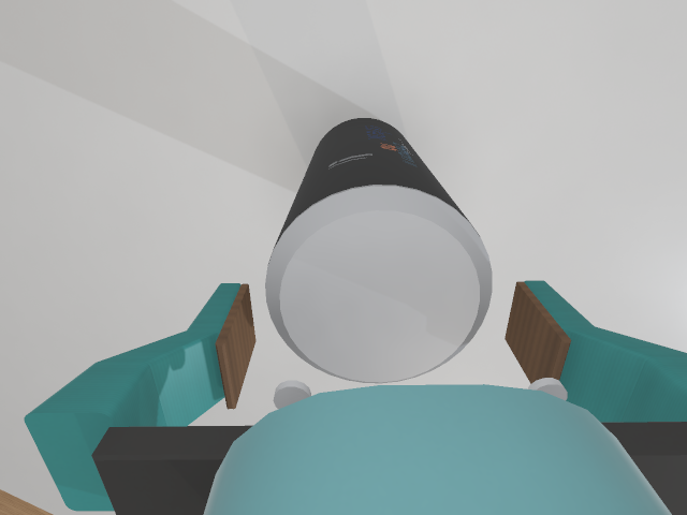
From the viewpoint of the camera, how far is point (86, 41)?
190 mm

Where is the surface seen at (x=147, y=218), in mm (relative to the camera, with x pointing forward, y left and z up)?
(226, 109, 22)

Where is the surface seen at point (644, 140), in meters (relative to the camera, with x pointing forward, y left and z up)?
(0.204, -0.152, 0.059)

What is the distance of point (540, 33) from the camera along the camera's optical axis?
7.30 inches

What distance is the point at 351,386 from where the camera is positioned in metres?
0.276

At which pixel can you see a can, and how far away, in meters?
(376, 262), 0.087 meters

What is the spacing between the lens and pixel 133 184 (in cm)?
21.8

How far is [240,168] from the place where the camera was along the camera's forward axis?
21.4cm

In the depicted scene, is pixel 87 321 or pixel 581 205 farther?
pixel 87 321

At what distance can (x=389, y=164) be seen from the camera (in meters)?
0.103

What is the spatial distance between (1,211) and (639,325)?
14.99 inches

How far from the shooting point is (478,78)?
0.194 meters

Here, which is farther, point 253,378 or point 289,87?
point 253,378

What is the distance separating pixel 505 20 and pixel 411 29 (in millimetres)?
42

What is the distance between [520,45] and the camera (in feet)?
0.615

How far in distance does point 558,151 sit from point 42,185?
273 mm

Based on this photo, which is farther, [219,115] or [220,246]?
[220,246]

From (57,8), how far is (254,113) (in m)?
0.097
